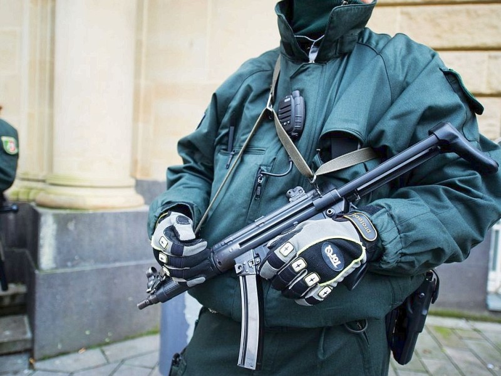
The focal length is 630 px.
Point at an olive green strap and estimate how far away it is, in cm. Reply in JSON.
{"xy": [298, 156], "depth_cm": 108.7}
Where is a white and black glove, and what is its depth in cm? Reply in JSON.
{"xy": [318, 255], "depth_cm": 96.5}
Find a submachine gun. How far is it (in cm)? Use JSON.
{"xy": [297, 212], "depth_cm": 109.2}
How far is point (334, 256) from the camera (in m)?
0.964
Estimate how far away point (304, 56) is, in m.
1.162
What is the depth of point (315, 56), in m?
1.157
